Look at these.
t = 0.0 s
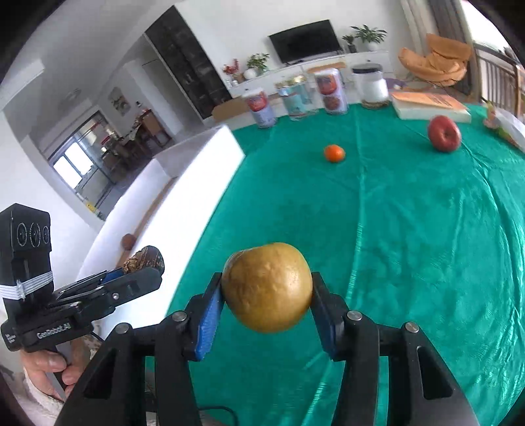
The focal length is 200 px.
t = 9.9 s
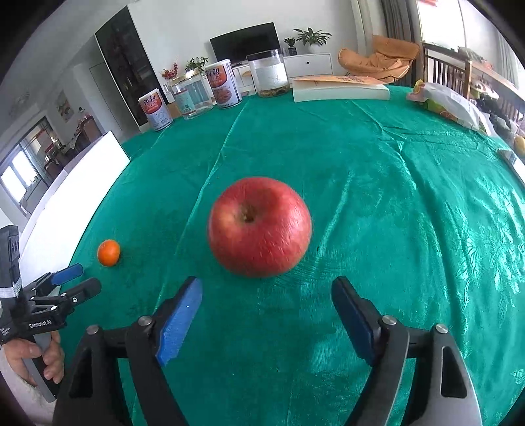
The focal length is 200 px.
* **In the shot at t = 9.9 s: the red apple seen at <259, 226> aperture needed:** 0.064 m
